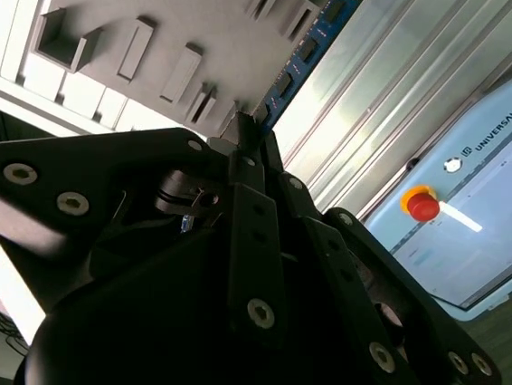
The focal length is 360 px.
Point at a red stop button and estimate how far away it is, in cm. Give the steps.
Pixel: (421, 206)
Edges: (423, 193), (423, 221)
Span in the image = 221 - 193 = 28 px
True span ≈ 2.9 cm
Distance = focal length × true span / span in the image = 360 × 2.9 / 28 = 37.3 cm
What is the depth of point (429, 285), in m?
0.443
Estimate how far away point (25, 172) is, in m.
0.075
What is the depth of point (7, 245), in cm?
7.1
